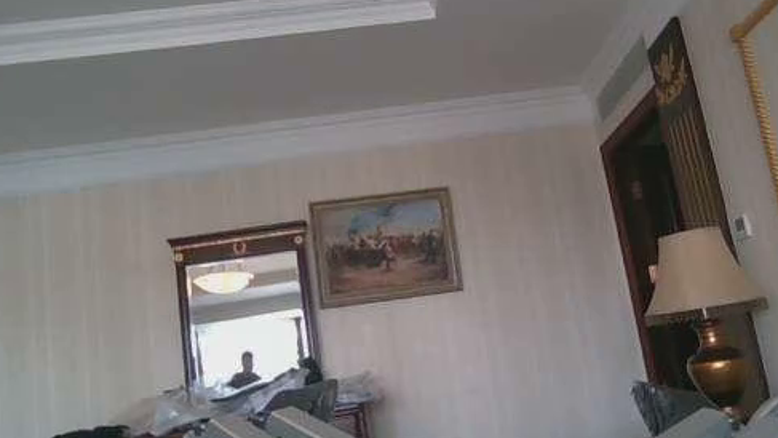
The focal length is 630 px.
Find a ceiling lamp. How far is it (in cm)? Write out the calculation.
Pixel: (227, 280)
Opposite edges: (194, 280), (251, 280)
Size in pixels = 251 - 194 = 57 px
True size ≈ 31.2 cm
Distance from the camera = focal length * true size / size in pixels = 630 * 31.2 / 57 = 344.8 cm
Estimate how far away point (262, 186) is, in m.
3.613
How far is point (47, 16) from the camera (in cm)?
254.1
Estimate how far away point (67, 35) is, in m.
2.616
